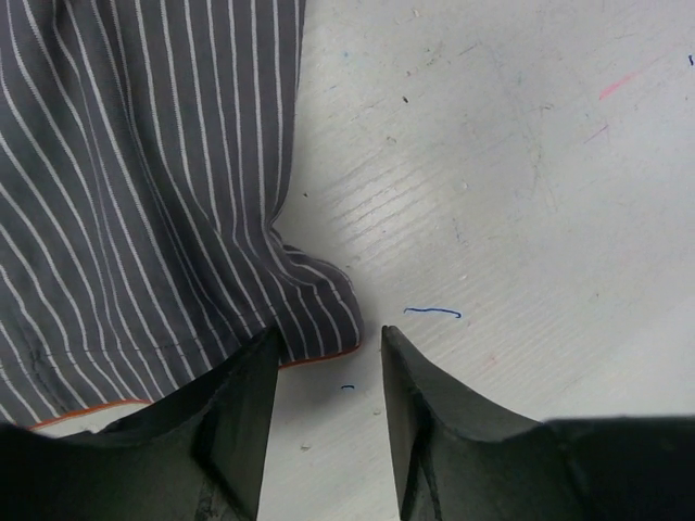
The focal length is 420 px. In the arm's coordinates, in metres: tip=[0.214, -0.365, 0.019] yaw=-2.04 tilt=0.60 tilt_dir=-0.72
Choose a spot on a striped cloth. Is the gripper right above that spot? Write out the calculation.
Striped cloth: pixel (148, 109)
Where the gripper would land: (329, 327)
Gap right in the picture ≈ -0.053 m
Gap up in the picture ≈ 0.074 m
Picture right, in the arm's axes = (cos(yaw), sin(yaw)) = (cos(-2.04), sin(-2.04)) = (-0.452, -0.892)
Picture up, in the arm's axes = (-sin(yaw), cos(yaw)) = (0.892, -0.452)
Move = gap right * picture right + gap up * picture up = -0.053 * (-0.452, -0.892) + 0.074 * (0.892, -0.452) = (0.090, 0.014) m
Target = tip + move = (0.214, -0.365) + (0.090, 0.014) = (0.304, -0.351) m
Length of the move = sqrt(0.090^2 + 0.014^2) = 0.091 m
Lined up (within 0.02 m)? 0.091 >= 0.02, so no
